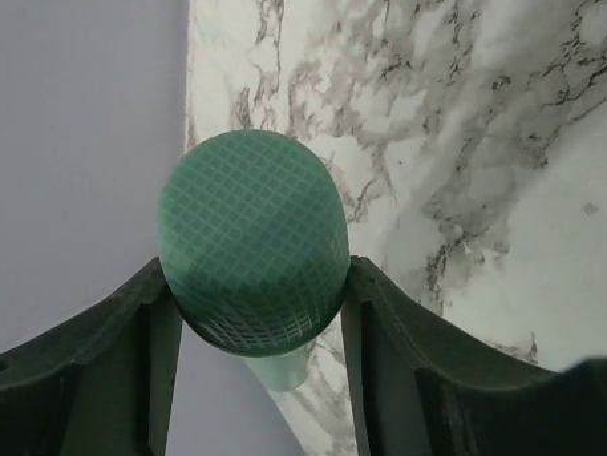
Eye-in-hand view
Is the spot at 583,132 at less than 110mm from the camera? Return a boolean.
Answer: False
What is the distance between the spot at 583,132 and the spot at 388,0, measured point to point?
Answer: Around 90mm.
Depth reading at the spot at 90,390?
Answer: Around 73mm.
